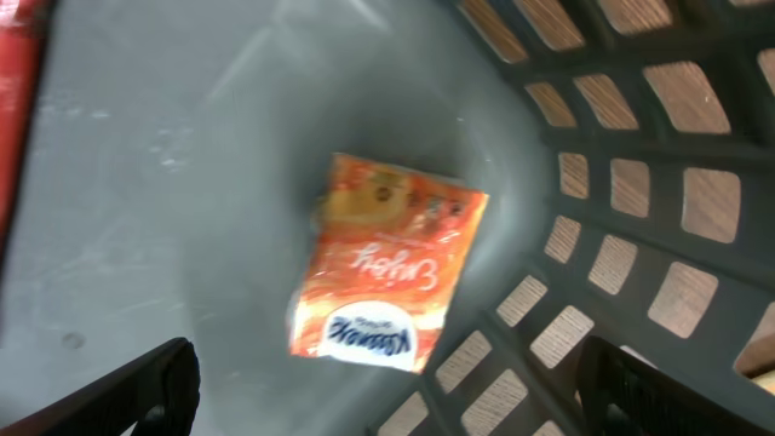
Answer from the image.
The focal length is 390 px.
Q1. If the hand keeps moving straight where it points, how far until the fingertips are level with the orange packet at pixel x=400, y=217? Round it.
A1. 4 centimetres.

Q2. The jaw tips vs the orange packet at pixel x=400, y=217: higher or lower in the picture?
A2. Lower.

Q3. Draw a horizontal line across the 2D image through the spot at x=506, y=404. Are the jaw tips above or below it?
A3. Above.

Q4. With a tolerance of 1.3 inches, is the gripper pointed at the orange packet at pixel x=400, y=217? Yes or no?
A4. Yes.

